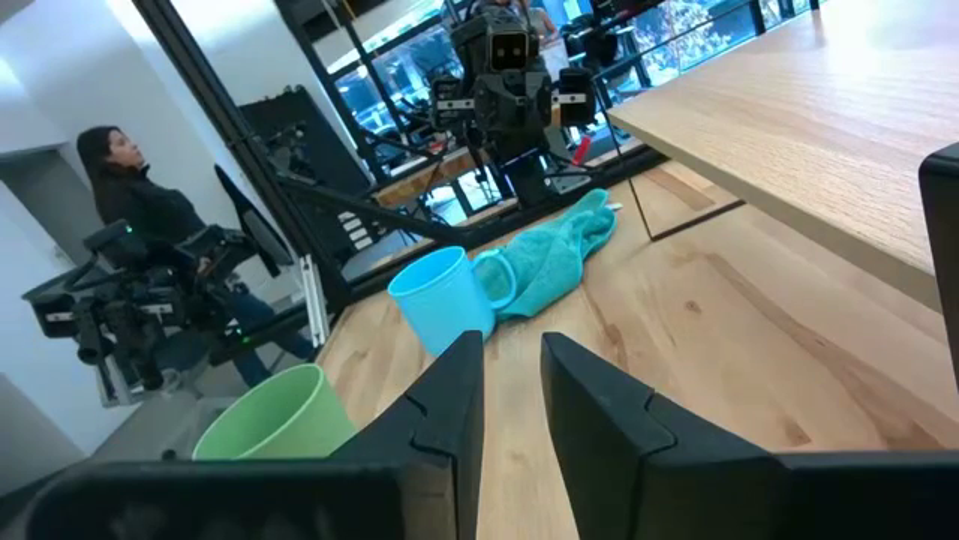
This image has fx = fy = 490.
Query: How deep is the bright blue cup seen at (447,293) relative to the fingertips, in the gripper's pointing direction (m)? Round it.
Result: 0.32 meters
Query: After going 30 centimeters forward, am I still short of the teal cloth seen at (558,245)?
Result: yes
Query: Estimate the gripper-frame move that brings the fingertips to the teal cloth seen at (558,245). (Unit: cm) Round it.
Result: 8 centimeters to the right, 11 centimeters down, 43 centimeters forward
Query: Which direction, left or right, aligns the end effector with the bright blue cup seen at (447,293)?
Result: left
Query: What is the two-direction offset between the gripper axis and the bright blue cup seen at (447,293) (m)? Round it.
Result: 0.04 meters to the left, 0.13 meters down
